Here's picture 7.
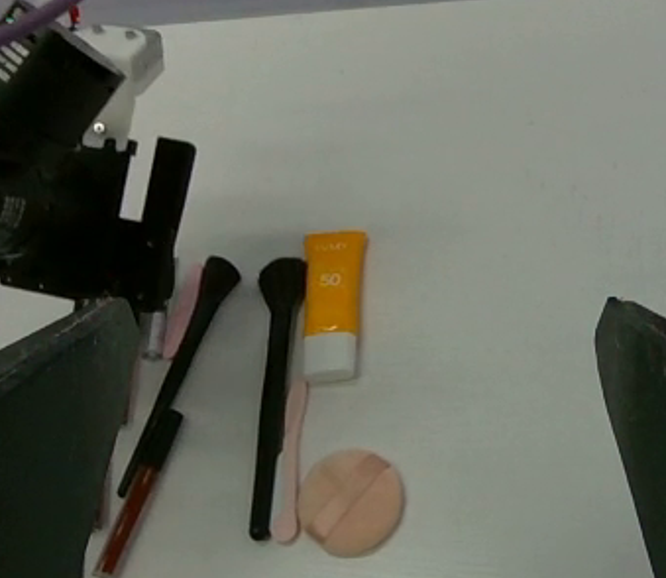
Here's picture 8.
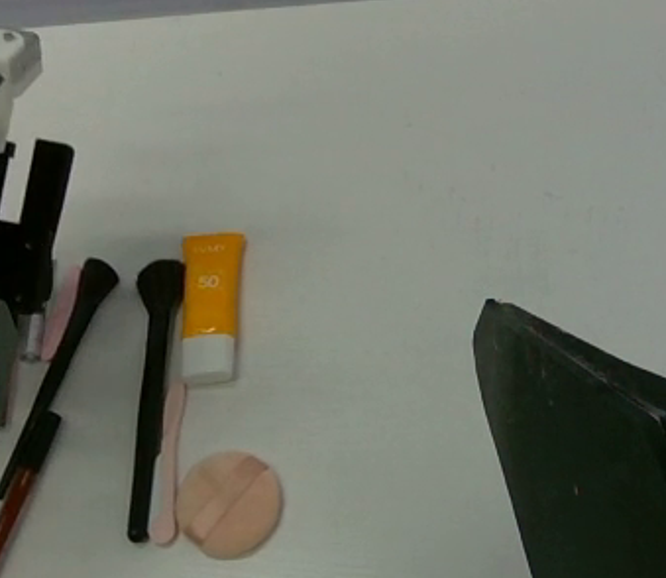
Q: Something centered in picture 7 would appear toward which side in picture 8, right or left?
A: Left.
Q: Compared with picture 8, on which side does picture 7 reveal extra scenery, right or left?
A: Left.
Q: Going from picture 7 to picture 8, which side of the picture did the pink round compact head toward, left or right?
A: Left.
